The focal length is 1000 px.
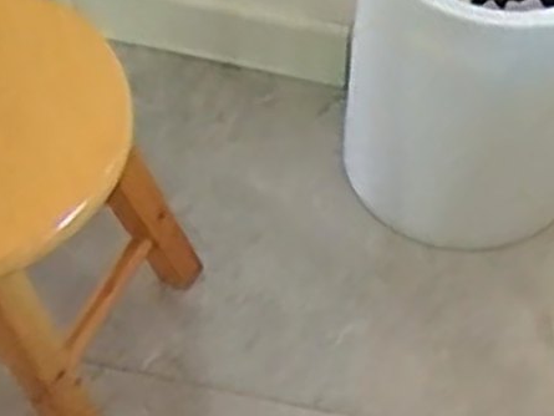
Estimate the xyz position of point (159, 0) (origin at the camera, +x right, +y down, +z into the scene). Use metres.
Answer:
(-0.122, -0.218, 1.072)

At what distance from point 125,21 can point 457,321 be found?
1.570ft

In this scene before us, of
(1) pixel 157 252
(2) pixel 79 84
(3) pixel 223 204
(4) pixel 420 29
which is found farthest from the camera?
(3) pixel 223 204

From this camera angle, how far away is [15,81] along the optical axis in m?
0.664

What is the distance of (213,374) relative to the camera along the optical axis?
898 millimetres

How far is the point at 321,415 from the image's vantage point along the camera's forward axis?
875 mm

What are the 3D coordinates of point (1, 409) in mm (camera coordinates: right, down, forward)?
(-251, 185, 926)

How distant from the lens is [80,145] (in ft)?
2.149

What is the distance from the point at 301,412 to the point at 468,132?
0.287 meters

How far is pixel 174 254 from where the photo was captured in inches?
35.57

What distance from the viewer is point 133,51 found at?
1.092 metres

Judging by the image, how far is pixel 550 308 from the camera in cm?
92.6

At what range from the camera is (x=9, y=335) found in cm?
73.4

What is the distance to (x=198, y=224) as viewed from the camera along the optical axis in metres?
0.976

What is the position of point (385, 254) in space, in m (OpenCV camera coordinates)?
(0.105, 0.046, 0.961)

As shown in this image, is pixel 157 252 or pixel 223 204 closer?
pixel 157 252

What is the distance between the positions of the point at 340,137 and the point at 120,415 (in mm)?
352

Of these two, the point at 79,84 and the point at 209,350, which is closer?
the point at 79,84

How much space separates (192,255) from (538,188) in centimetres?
32.7

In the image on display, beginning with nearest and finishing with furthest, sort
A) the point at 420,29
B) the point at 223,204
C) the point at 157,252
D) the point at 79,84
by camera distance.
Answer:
the point at 79,84, the point at 420,29, the point at 157,252, the point at 223,204

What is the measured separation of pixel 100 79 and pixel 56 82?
1.10 inches

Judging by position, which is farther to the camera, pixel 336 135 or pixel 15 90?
pixel 336 135

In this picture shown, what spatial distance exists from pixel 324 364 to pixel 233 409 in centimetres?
9.1
